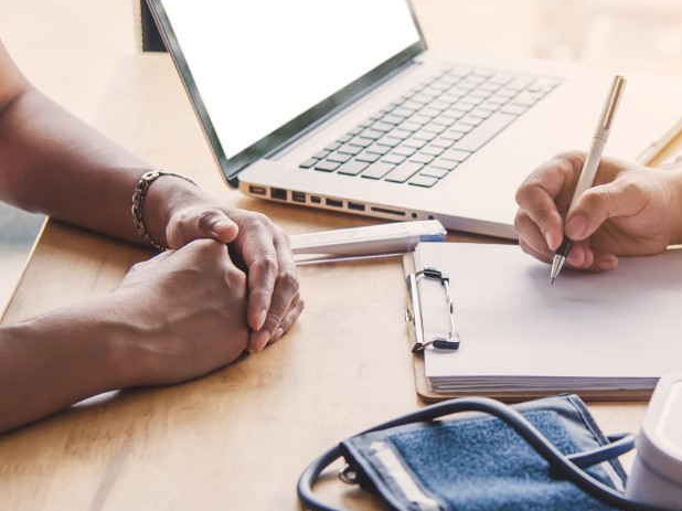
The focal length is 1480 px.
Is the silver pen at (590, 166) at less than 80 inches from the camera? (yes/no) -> Yes.
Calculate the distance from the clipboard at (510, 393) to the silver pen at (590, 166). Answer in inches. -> ~8.1 inches.
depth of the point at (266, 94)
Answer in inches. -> ~42.7 inches.
